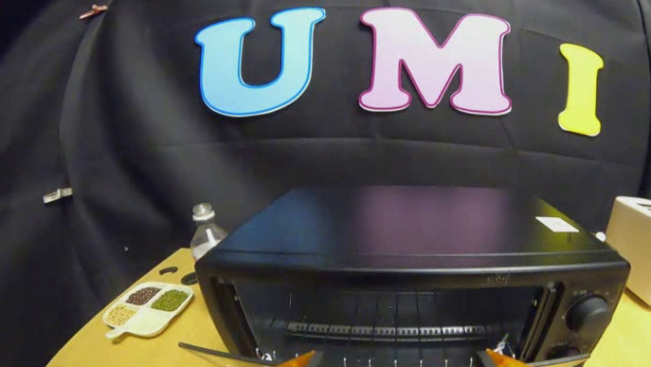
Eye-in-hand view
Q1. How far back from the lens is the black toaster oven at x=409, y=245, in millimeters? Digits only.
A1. 208

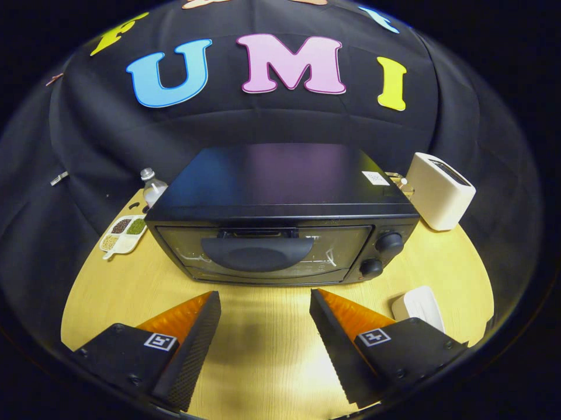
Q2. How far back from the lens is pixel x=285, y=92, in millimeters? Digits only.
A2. 544

